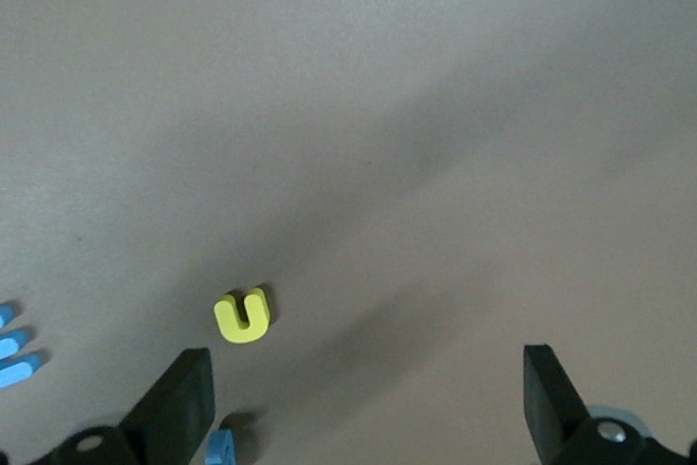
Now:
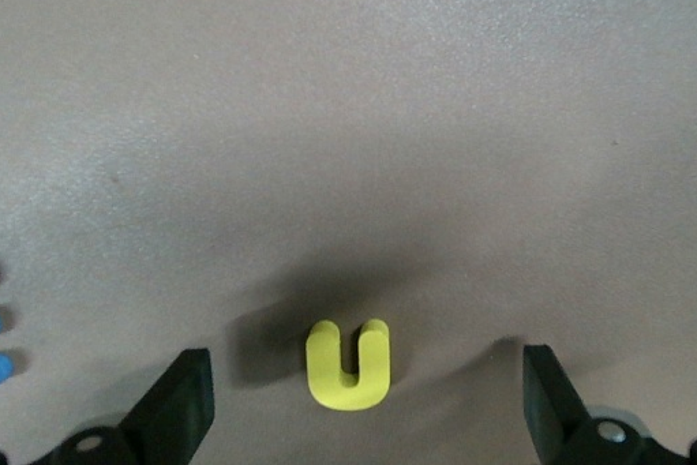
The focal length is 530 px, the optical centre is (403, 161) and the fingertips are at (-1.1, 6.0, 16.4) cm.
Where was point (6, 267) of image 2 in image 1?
[25, 302]
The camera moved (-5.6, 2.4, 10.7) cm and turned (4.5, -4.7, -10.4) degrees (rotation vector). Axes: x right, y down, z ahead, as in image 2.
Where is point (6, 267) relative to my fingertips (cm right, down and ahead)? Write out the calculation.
Match in image 1: (25, 302)
Lens distortion: too large to triangulate
Estimated depth ≈ 15.2 cm
Right of the camera ≈ -11.6 cm
Down from the camera ≈ 3.1 cm
Offset = (right, down, depth) − fingertips = (-11.6, 3.1, 15.2) − (-1.1, 6.0, 16.4) = (-10.5, -2.9, -1.2) cm
Would the fingertips close on that exact spot? no
